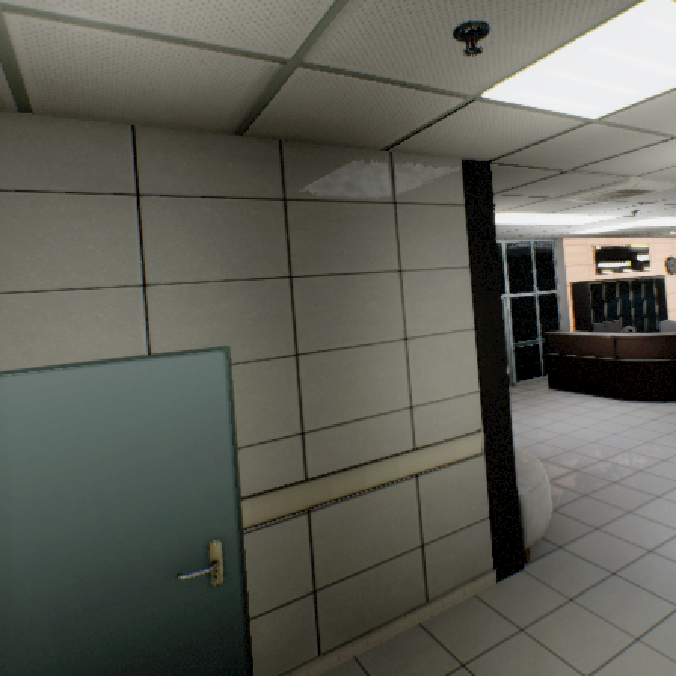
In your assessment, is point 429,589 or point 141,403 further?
point 429,589

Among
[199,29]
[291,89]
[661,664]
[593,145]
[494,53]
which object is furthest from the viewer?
[593,145]

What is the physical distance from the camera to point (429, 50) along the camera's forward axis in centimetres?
186

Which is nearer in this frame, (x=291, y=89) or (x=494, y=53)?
(x=494, y=53)

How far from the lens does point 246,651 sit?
9.29 feet

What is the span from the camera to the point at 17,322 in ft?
8.23

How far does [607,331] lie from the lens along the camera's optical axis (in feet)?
36.4

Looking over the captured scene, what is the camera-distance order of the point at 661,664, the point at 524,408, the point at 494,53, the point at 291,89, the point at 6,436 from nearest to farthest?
1. the point at 494,53
2. the point at 291,89
3. the point at 6,436
4. the point at 661,664
5. the point at 524,408

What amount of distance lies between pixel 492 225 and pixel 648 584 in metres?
2.92

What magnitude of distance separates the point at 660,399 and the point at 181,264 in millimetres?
8430

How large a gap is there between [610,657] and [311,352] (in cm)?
258

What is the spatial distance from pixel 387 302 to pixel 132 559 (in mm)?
2001

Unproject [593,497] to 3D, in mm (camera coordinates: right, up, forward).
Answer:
(2693, -1642, 4980)

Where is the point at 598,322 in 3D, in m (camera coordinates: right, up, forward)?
(6.28, 0.40, 10.96)

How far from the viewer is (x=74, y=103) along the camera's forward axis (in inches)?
91.3

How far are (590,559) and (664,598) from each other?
0.62 metres

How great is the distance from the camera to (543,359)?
1101 centimetres

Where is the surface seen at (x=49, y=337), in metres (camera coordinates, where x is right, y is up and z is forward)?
(-1.39, 0.03, 2.56)

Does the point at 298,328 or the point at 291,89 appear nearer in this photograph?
the point at 291,89

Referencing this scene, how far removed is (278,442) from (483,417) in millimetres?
1624

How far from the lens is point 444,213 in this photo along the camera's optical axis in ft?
11.6

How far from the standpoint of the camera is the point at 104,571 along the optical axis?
2.58 m

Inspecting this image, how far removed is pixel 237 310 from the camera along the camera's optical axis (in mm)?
2931
